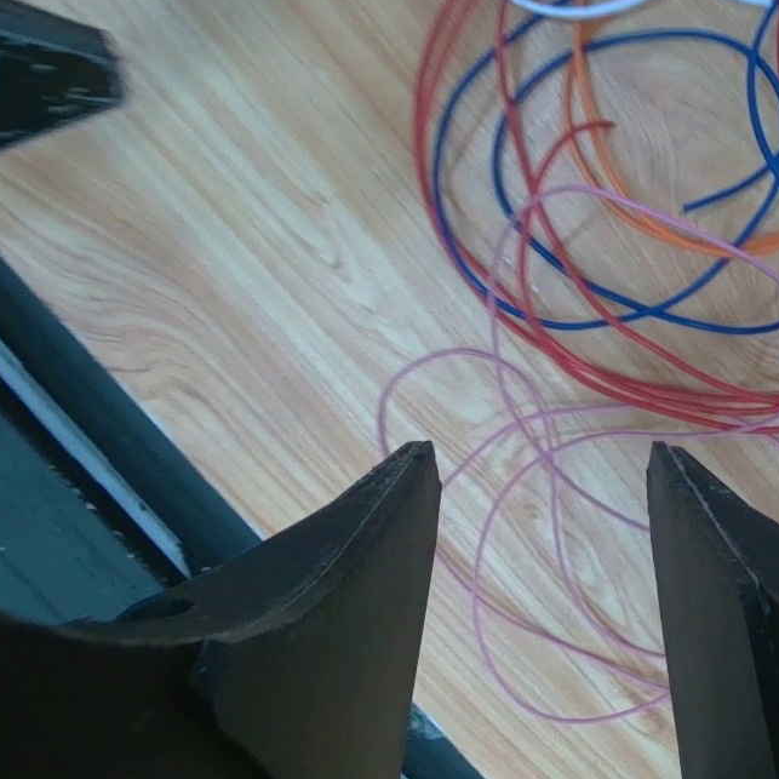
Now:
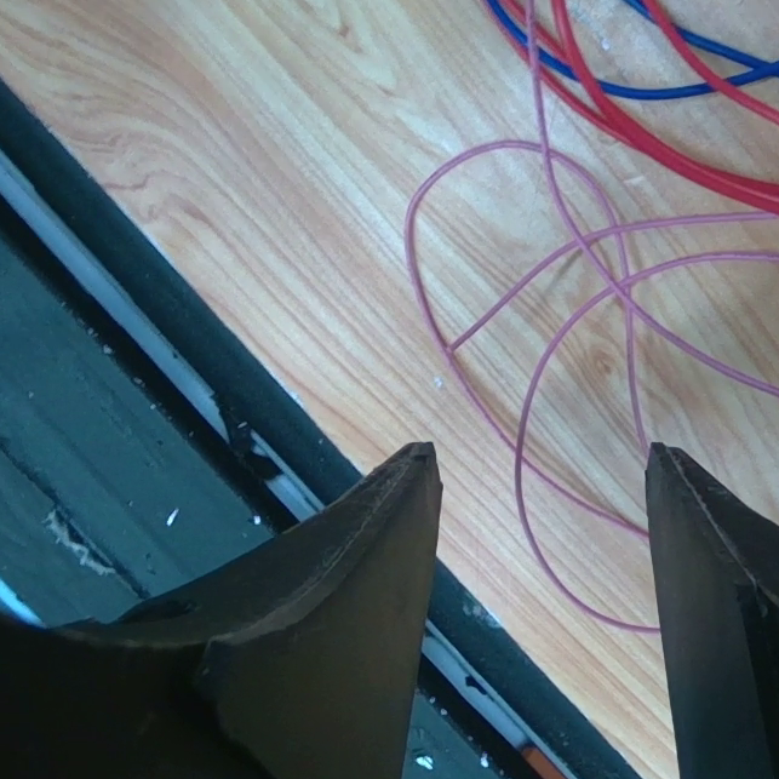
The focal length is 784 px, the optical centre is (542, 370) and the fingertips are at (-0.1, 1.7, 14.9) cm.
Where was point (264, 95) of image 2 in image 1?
[266, 306]
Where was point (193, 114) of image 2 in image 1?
[200, 317]
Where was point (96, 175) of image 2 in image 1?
[102, 359]
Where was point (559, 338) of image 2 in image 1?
[502, 495]
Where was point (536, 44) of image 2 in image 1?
[495, 294]
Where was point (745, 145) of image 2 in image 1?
[633, 359]
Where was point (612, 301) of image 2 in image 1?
[539, 465]
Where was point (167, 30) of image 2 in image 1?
[186, 255]
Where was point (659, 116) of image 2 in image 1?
[574, 339]
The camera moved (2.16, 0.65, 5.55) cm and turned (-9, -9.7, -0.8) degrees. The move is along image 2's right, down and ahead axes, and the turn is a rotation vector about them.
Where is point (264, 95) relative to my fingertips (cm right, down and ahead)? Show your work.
Match in image 1: (266, 306)
Lens distortion: small
Corrected for the turn = (266, 306) rotated by (9, 9.7, 0.8) degrees = (405, 182)
Disparity in x = 405 - 264 = 141 px
Pixels from centre = 405 - 542 = -137 px
Depth = (focal length · move right - pixels from centre · move ahead) / disparity = (784 · 2.16 - (-137) · 5.55) / 141 = (1693.44 - (-760.35)) / 141 = 2453.79 / 141 = 17.4 cm
Right of the camera = (x - centre x) · depth / focal length = (264 - 542) · 17.4 / 784 = -6.2 cm
Down from the camera = (y - centre y) · depth / focal length = (95 - 370) · 17.4 / 784 = -6.1 cm
Offset = (right, down, depth) - fingertips = (-6.2, -6.1, 17.4) - (-0.1, 1.7, 14.9) = (-6.1, -7.8, 2.5) cm
Between the fingers? no
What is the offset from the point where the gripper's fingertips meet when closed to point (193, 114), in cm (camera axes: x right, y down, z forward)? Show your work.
Match in image 1: (200, 317)
Lens distortion: small
Corrected for the turn = (200, 317) rotated by (9, 9.7, 0.8) degrees = (344, 194)
Disparity in x = 344 - 193 = 151 px
Pixels from centre = 344 - 542 = -198 px
Depth = (focal length · move right - pixels from centre · move ahead) / disparity = (784 · 2.16 - (-198) · 5.55) / 151 = (1693.44 - (-1098.9)) / 151 = 2792.34 / 151 = 18.5 cm
Right of the camera = (x - centre x) · depth / focal length = (193 - 542) · 18.5 / 784 = -8.2 cm
Down from the camera = (y - centre y) · depth / focal length = (114 - 370) · 18.5 / 784 = -6.0 cm
Offset = (right, down, depth) - fingertips = (-8.2, -6.0, 18.5) - (-0.1, 1.7, 14.9) = (-8.1, -7.7, 3.6) cm
Between the fingers? no
